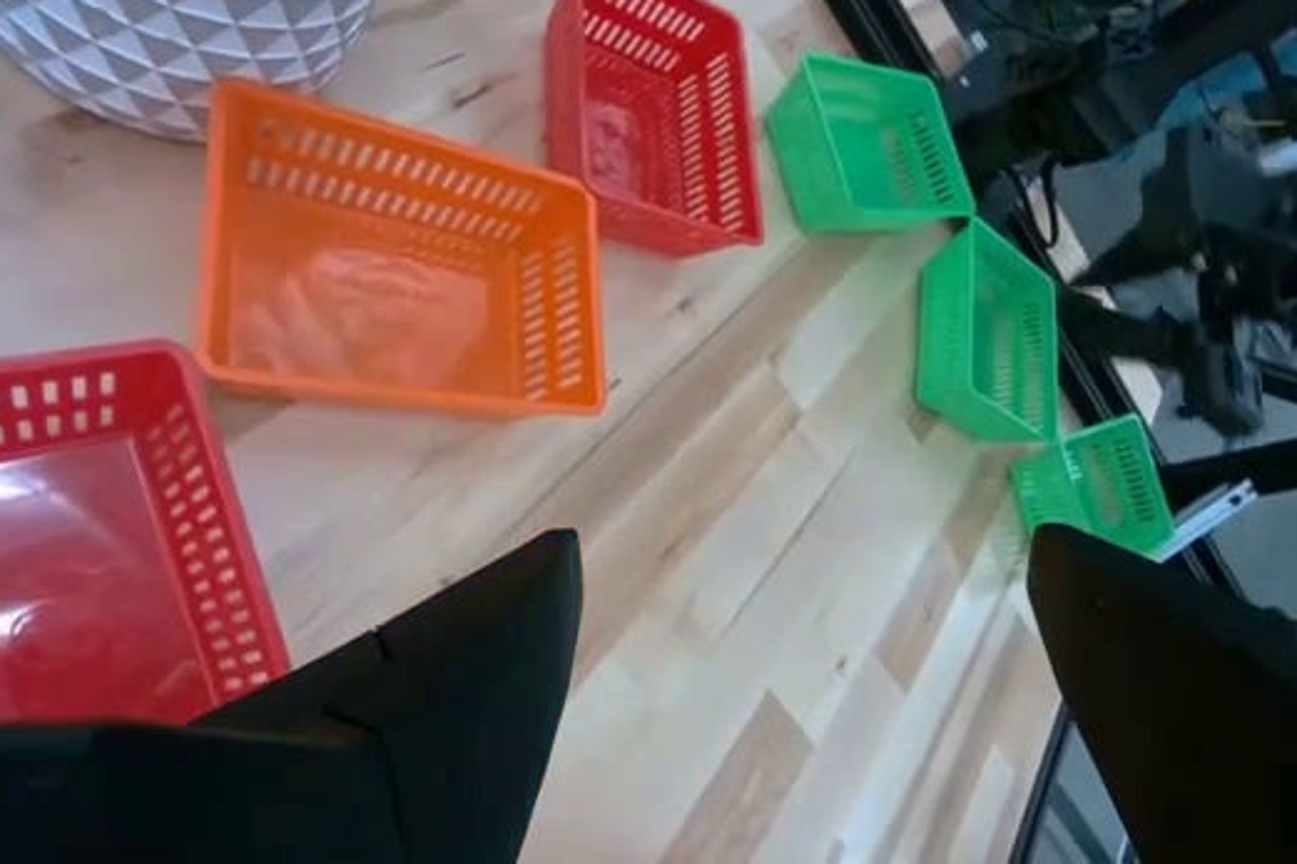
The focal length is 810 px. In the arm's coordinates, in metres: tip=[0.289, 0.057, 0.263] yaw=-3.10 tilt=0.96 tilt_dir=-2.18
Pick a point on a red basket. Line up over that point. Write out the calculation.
Red basket: pixel (103, 618)
Where the gripper would land: (291, 671)
Gap right in the picture: about -0.060 m
Gap up in the picture: about 0.015 m
Picture right, in the arm's axes = (cos(yaw), sin(yaw)) = (cos(-3.10), sin(-3.10)) = (-0.999, -0.042)
Picture up, in the arm's axes = (-sin(yaw), cos(yaw)) = (0.042, -0.999)
Move = gap right * picture right + gap up * picture up = -0.060 * (-0.999, -0.042) + 0.015 * (0.042, -0.999) = (0.061, -0.012) m
New position = tip + move = (0.289, 0.057) + (0.061, -0.012) = (0.350, 0.045) m
Length of the move = sqrt(0.061^2 + (-0.012)^2) = 0.062 m
Lined up before moving (within 0.02 m)? 0.062 >= 0.02, so no
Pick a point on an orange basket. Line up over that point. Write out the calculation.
Orange basket: pixel (402, 290)
Where the gripper would land: (291, 671)
Gap right in the picture: about 0.017 m
Gap up in the picture: about 0.168 m
Picture right, in the arm's axes = (cos(yaw), sin(yaw)) = (cos(-3.10), sin(-3.10)) = (-0.999, -0.042)
Picture up, in the arm's axes = (-sin(yaw), cos(yaw)) = (0.042, -0.999)
Move = gap right * picture right + gap up * picture up = 0.017 * (-0.999, -0.042) + 0.168 * (0.042, -0.999) = (-0.010, -0.169) m
New position = tip + move = (0.289, 0.057) + (-0.010, -0.169) = (0.279, -0.112) m
Length of the move = sqrt((-0.010)^2 + (-0.169)^2) = 0.169 m
Lined up before moving (within 0.02 m)? 0.169 >= 0.02, so no
